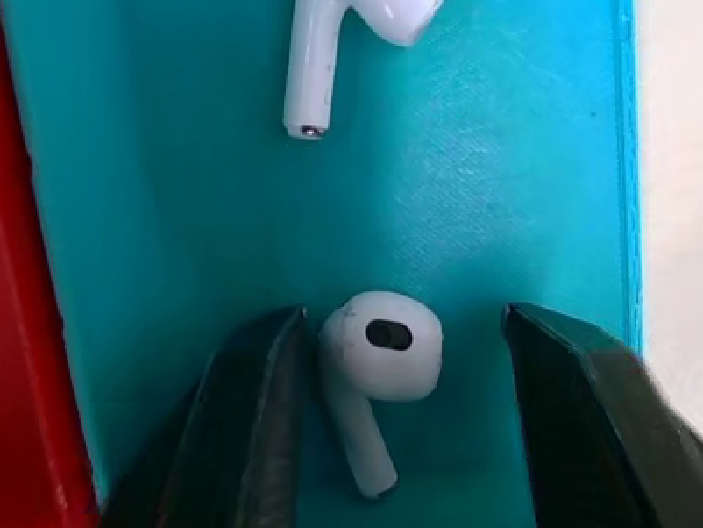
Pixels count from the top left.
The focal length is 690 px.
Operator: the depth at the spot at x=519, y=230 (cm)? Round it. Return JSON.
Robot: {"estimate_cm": 9}
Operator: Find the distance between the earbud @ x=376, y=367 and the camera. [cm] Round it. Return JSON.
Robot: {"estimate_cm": 9}
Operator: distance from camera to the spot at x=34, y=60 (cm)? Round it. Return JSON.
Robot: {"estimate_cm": 7}
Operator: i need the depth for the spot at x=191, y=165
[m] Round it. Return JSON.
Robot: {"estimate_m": 0.09}
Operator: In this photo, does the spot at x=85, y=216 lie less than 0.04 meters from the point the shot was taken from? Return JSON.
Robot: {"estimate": false}
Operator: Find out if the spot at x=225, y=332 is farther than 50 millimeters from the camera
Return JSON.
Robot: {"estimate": true}
